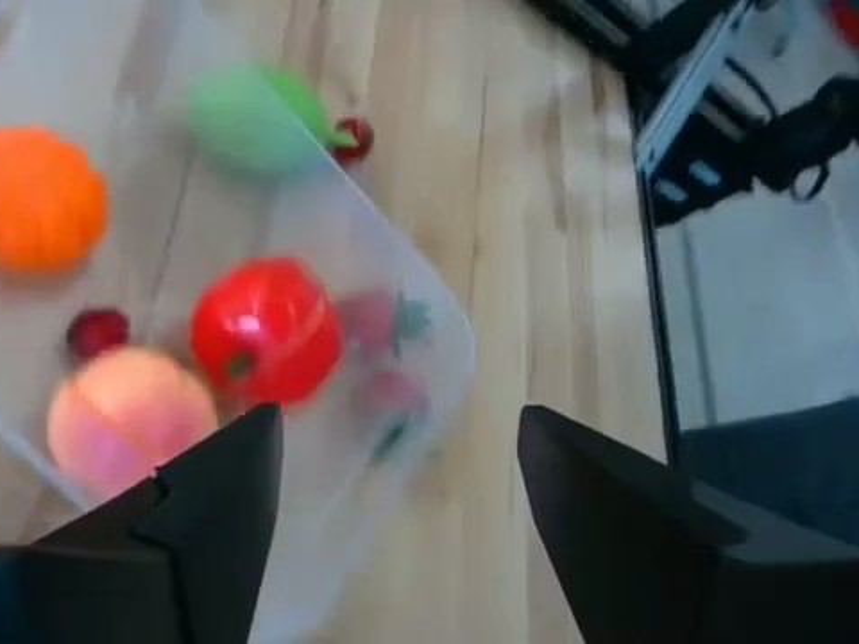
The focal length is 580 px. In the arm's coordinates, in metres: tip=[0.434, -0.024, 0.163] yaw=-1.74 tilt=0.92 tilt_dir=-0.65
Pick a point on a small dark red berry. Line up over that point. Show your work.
Small dark red berry: at (95, 331)
Going straight down, the gripper lands at: (180, 515)
Error right in the image ≈ -0.046 m
Error up in the image ≈ 0.056 m
Image right, in the arm's axes = (cos(yaw), sin(yaw)) = (cos(-1.74), sin(-1.74)) = (-0.168, -0.986)
Image up, in the arm's axes = (-sin(yaw), cos(yaw)) = (0.986, -0.168)
Move = error right × image right + error up × image up = -0.046 × (-0.168, -0.986) + 0.056 × (0.986, -0.168) = (0.063, 0.036) m
Goal = tip + move = (0.434, -0.024) + (0.063, 0.036) = (0.497, 0.012) m
Length of the move = √(0.063² + 0.036²) = 0.073 m
Lined up before moving (within 0.02 m)? 0.073 ≥ 0.02, so no
